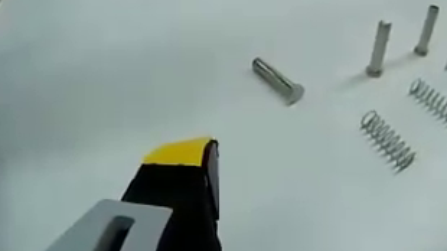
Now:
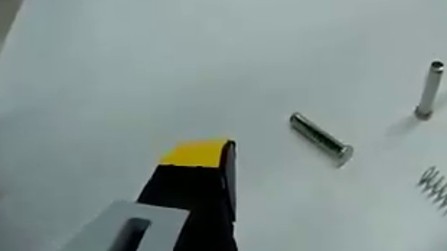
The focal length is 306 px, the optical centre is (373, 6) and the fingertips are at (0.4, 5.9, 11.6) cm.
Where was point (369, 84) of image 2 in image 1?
[328, 44]
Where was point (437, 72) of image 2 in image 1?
[385, 31]
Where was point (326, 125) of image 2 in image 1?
[281, 69]
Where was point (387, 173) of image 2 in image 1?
[333, 115]
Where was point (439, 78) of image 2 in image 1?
[387, 37]
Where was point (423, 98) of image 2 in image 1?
[373, 57]
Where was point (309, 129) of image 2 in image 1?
[267, 71]
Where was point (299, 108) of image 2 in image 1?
[260, 55]
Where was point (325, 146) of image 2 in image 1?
[279, 85]
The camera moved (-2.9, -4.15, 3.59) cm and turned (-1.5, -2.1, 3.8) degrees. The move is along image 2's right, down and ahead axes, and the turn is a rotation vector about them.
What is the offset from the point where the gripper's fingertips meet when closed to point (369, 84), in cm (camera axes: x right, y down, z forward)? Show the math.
Same point in image 1: (328, 44)
Lens distortion: small
Without the rotation = (328, 44) rotated by (1.5, 2.1, -3.8) degrees = (342, 38)
Parallax in y = 38 − 84 = -46 px
Pixels from centre = 38 − 6 = 32 px
Depth = (focal length × move down − pixels from centre × move ahead) ÷ parallax = (306 × (-4.15) − 32 × 3.59) ÷ (-46) = (-1269.9 − 114.88) ÷ (-46) = -1384.78 ÷ (-46) = 30.1 cm
Right of the camera ≈ -0.4 cm
Down from the camera ≈ 7.9 cm
Offset = (right, down, depth) − fingertips = (-0.4, 7.9, 30.1) − (0.4, 5.9, 11.6) = (-0.8, 2.0, 18.5) cm
Between the fingers? no
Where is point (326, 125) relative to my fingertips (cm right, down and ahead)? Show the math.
Same point in image 1: (281, 69)
Lens distortion: small
Without the rotation = (281, 69) rotated by (1.5, 2.1, -3.8) degrees = (298, 66)
Parallax in y = 66 − 125 = -59 px
Pixels from centre = 66 − 6 = 60 px
Depth = (focal length × move down − pixels from centre × move ahead) ÷ parallax = (306 × (-4.15) − 60 × 3.59) ÷ (-59) = (-1269.9 − 215.4) ÷ (-59) = -1485.3 ÷ (-59) = 25.2 cm
Right of the camera ≈ -4.2 cm
Down from the camera ≈ 10.5 cm
Offset = (right, down, depth) − fingertips = (-4.2, 10.5, 25.2) − (0.4, 5.9, 11.6) = (-4.6, 4.6, 13.6) cm
Between the fingers? no
